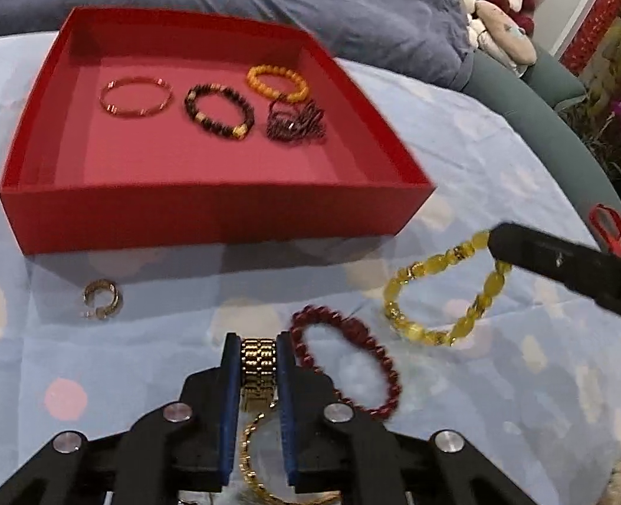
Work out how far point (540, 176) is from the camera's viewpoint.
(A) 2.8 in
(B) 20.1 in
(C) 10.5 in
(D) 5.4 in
(B)
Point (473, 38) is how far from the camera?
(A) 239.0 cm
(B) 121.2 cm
(B)
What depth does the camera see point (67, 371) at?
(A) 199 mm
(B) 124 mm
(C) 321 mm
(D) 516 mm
(B)
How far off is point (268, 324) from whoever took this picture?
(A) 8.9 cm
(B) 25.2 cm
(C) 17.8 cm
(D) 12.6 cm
(C)
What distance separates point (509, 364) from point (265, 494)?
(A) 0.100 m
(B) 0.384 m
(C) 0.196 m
(C)
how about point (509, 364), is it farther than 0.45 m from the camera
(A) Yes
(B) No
(B)
